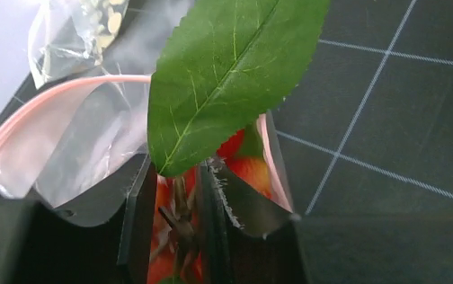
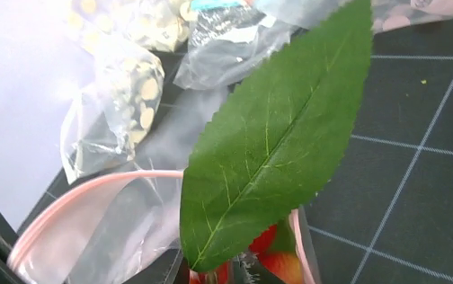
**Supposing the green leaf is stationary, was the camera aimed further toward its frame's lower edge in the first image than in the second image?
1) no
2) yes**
2) yes

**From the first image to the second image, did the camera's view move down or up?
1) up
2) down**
1) up

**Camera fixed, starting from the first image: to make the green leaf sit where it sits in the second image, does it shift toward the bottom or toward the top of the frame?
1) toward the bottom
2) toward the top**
1) toward the bottom

